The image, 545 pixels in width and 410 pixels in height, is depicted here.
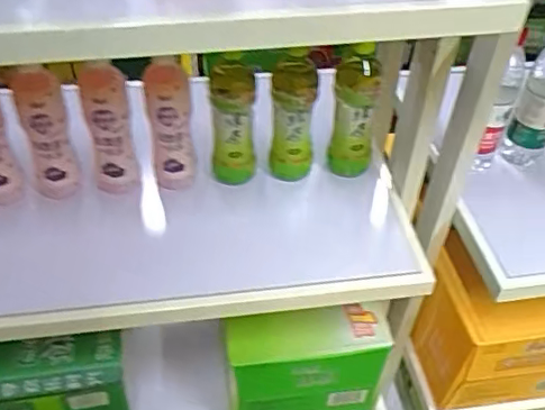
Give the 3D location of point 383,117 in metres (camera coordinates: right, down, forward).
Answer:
(0.210, -0.165, 1.201)

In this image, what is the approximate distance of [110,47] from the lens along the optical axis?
1.677 feet

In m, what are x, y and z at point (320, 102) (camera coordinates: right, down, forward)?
(0.068, -0.143, 0.890)

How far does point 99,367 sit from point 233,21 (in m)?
0.579

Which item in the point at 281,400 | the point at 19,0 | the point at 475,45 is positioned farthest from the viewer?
the point at 281,400

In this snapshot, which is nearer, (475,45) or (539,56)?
(475,45)

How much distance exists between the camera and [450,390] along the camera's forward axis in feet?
3.436

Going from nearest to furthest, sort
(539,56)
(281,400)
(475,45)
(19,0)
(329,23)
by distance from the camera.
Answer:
(329,23) < (19,0) < (475,45) < (539,56) < (281,400)

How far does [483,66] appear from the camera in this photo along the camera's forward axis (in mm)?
808

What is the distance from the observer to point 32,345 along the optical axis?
3.015 feet

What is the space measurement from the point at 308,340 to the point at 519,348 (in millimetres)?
332

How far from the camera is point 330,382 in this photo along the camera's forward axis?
3.234 feet

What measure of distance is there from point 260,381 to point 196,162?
1.132 feet

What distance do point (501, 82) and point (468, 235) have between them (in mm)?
222

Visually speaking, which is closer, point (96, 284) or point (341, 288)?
point (341, 288)

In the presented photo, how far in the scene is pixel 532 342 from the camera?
3.243 ft

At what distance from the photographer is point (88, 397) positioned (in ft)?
3.026

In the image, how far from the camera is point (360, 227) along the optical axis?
966 millimetres

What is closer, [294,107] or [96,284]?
[294,107]

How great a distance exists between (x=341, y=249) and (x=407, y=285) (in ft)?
0.510

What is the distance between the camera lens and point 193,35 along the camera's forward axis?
52.1 cm

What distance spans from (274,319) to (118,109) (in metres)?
0.391

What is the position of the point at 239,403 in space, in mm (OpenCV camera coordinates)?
(-51, 312, 995)
